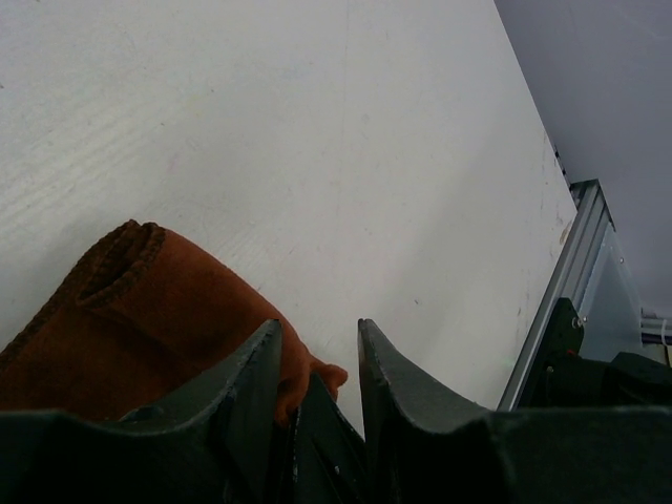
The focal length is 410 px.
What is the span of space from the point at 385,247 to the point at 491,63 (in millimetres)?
249

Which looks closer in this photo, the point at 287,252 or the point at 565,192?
the point at 287,252

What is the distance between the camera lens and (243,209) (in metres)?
0.234

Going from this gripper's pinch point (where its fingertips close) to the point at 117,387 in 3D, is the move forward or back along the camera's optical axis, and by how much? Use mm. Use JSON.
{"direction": "forward", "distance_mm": 27}

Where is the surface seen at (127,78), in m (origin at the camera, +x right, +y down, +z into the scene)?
(-0.105, -0.086, 0.197)

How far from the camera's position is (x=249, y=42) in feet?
0.784

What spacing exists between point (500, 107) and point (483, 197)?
0.346ft

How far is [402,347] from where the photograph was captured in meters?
0.317

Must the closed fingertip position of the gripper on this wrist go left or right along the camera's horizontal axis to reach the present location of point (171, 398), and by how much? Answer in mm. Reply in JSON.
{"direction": "left", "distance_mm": 25}

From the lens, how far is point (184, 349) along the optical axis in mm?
178

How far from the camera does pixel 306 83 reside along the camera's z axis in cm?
26.5

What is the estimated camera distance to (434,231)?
13.58 inches

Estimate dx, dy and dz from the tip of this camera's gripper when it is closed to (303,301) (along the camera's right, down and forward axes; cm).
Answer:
(-1.6, 0.5, 11.0)

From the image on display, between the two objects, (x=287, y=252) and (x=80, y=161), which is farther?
(x=287, y=252)

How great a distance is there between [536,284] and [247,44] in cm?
38.9

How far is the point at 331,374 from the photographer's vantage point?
0.794ft

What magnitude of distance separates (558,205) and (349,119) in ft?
1.137

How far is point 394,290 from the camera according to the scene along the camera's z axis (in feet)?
1.023

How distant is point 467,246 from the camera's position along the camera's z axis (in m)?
0.377

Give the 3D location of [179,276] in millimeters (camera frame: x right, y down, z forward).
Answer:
(-67, 9, 167)

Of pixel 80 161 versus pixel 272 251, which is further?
pixel 272 251

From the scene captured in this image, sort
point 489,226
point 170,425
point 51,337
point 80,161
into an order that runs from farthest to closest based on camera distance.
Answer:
point 489,226 → point 80,161 → point 51,337 → point 170,425

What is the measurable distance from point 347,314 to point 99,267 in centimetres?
16.0

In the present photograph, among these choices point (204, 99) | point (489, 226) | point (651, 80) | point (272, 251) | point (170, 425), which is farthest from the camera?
point (651, 80)

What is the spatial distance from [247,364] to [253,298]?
0.092 metres

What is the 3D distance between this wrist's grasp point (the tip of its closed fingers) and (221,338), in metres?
0.058

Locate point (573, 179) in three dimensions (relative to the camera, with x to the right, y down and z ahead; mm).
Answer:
(332, -110, 583)
